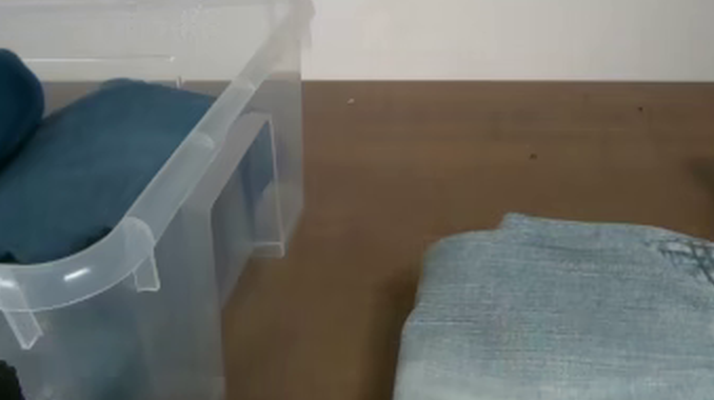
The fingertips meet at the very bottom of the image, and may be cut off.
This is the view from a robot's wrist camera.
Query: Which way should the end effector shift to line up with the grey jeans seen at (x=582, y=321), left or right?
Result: right
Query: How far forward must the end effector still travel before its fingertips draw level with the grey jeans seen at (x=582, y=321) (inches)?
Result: 5.8
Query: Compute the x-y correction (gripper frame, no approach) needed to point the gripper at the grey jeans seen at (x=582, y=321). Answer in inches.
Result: right by 3.6, down by 4.2
